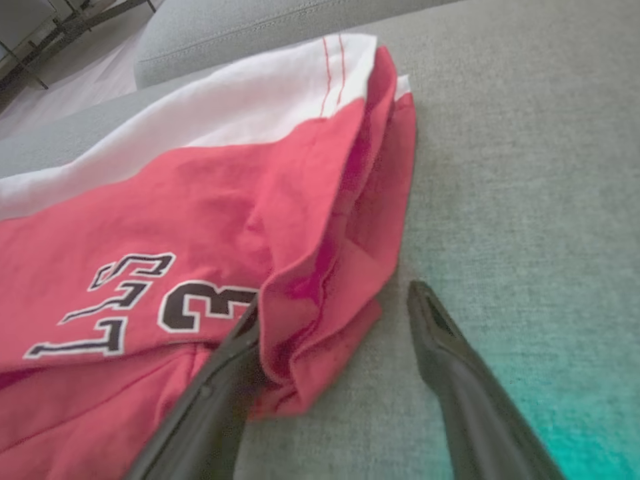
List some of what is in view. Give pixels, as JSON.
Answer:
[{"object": "dark printed number", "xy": [195, 293]}]

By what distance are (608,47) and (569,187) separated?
76 mm

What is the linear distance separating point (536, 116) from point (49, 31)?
3040mm

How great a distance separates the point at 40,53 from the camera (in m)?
2.183

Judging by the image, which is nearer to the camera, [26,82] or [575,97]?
[575,97]

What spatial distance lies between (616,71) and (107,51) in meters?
2.298

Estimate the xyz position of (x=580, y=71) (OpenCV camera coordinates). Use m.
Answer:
(0.102, -0.066, 0.125)

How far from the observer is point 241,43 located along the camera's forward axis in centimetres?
43.6

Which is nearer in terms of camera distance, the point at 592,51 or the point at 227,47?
the point at 592,51

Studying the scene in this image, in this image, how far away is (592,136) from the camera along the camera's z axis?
0.350ft

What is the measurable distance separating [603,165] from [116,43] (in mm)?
2340

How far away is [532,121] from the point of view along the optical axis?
0.386 feet

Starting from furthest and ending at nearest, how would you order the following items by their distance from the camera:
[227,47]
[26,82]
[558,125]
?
[26,82] > [227,47] > [558,125]

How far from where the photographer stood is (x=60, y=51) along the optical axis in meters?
2.224

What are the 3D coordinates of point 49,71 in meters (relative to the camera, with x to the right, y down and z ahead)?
(-1.591, -0.989, 2.033)

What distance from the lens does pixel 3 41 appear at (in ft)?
6.245

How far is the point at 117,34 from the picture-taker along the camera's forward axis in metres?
1.951

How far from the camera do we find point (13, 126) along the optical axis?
1704mm
